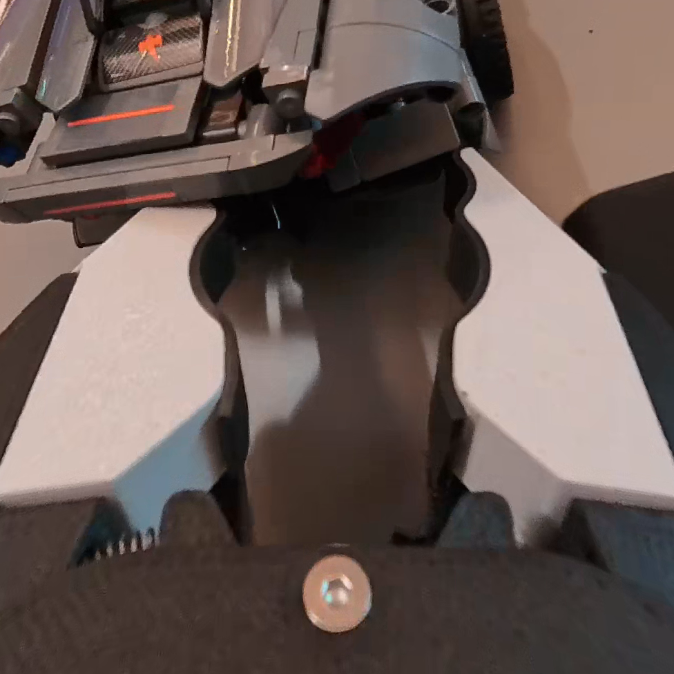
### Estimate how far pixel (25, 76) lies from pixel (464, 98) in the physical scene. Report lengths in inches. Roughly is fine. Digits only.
4

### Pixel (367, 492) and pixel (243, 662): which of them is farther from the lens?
pixel (367, 492)

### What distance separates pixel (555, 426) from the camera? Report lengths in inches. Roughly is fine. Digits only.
3

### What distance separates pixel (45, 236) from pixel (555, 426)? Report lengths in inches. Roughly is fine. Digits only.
7

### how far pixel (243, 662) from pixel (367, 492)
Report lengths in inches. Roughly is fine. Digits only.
4

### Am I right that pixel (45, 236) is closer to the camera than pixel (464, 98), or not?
No

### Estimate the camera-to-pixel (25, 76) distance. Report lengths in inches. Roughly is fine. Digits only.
4

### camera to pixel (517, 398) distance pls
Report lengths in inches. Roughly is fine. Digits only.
3

